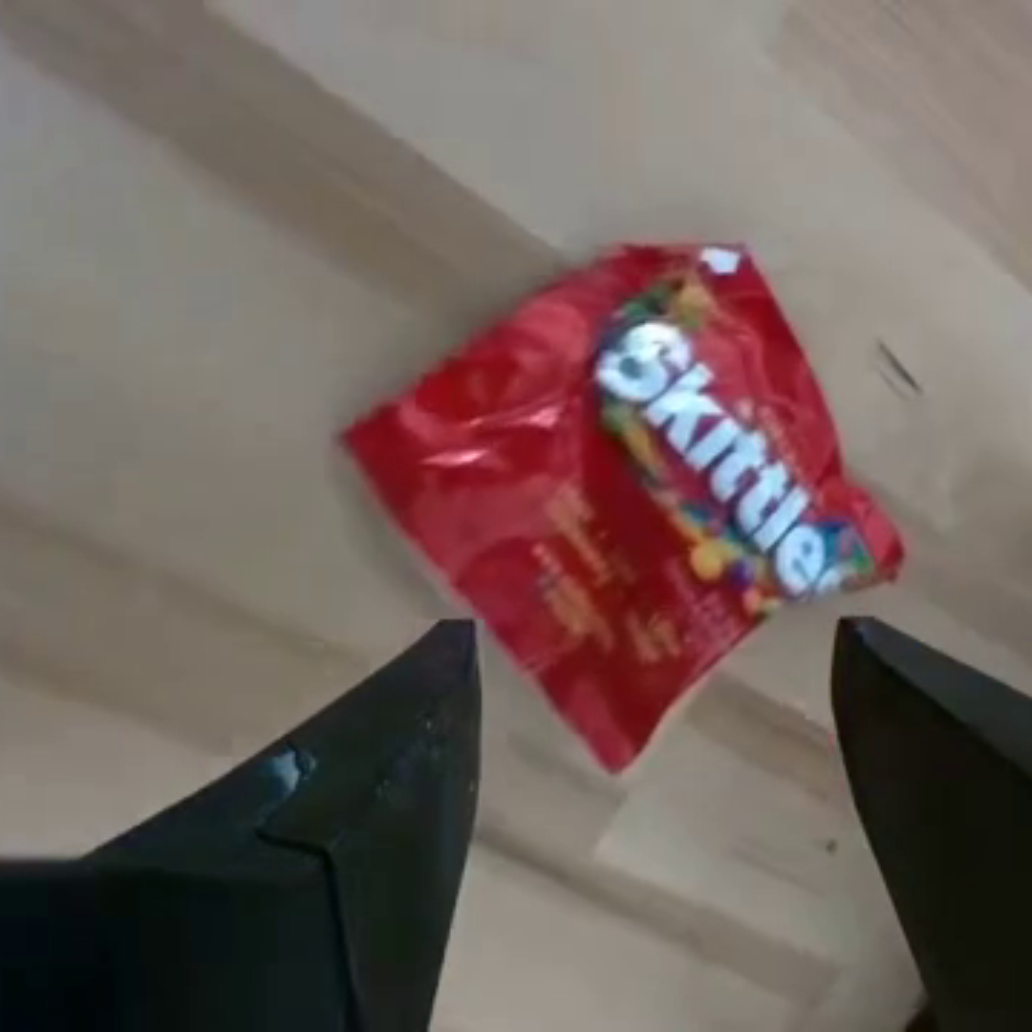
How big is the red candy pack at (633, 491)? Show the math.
Physical size ≈ 6.6 cm
Edge pixels: (472, 606), (806, 369)
Apparent size = sqrt((806 - 472)^2 + (606 - 369)^2) = 410 px
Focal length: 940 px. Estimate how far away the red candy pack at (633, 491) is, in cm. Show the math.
Depth = focal length * physical size / apparent size = 940 * 6.6 / 410 = 15.1 cm
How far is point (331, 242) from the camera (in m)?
0.14
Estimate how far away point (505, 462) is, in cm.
14.2
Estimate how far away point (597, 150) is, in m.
0.14
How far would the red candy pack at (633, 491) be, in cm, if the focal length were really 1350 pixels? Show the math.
Depth = focal length * physical size / apparent size = 1350 * 6.6 / 410 = 21.7 cm
